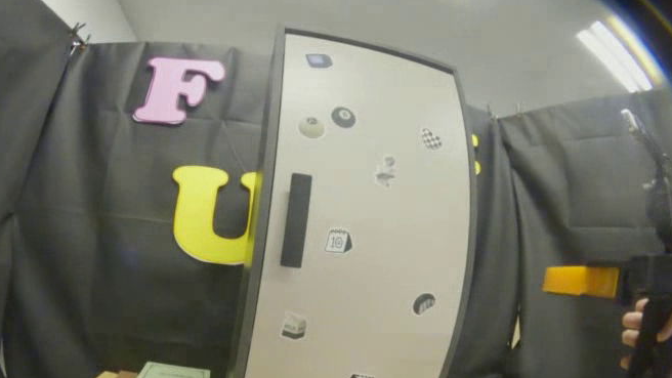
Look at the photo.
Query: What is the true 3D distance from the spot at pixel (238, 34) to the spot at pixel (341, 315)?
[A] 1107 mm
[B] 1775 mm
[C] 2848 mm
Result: [C] 2848 mm
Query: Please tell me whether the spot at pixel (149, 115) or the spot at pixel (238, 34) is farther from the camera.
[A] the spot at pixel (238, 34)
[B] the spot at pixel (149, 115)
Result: [A] the spot at pixel (238, 34)
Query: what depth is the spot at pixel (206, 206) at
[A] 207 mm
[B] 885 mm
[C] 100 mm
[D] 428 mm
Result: [B] 885 mm
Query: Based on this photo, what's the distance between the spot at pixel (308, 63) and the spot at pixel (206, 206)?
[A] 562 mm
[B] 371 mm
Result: [A] 562 mm
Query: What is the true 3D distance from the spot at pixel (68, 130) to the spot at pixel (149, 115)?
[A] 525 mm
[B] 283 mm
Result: [B] 283 mm
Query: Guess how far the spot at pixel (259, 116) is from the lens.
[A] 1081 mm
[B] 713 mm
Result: [A] 1081 mm
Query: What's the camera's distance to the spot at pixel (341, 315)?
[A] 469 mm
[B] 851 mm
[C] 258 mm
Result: [A] 469 mm
